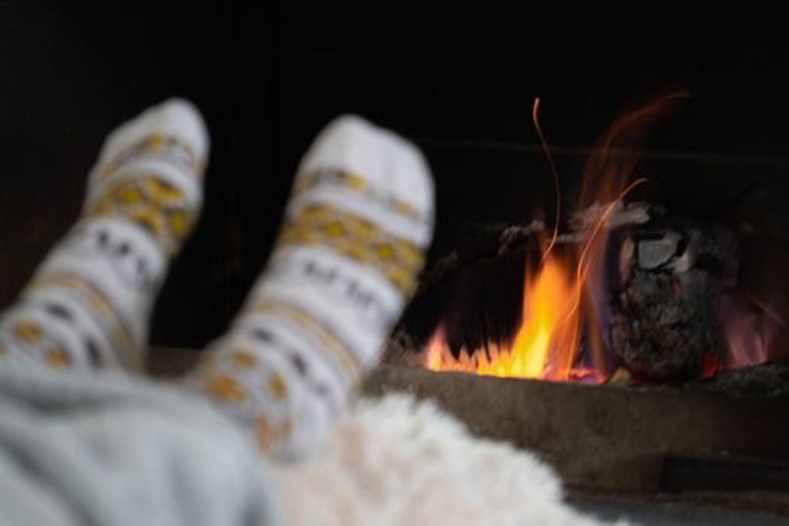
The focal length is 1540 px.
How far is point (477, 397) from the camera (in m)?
1.310
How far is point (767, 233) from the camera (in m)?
1.542
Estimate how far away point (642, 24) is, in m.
1.520
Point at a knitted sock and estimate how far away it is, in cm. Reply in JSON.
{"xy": [325, 289], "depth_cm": 104.9}
